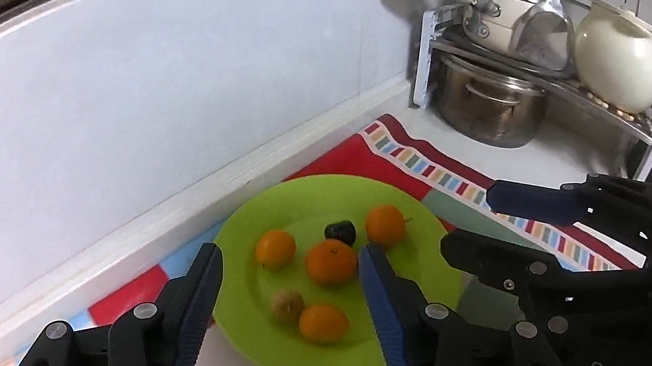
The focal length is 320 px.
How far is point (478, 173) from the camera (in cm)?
35.8
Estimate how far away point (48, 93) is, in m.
0.16
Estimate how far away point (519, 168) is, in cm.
35.9
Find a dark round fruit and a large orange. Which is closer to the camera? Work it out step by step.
Dark round fruit: pixel (341, 230), depth ≈ 27.2 cm
Large orange: pixel (330, 261), depth ≈ 24.0 cm
Comparison: 24.0 < 27.2
Closer to the camera: large orange
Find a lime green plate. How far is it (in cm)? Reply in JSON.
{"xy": [301, 207], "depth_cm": 31.7}
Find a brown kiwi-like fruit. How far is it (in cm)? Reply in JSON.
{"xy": [287, 303], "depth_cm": 22.0}
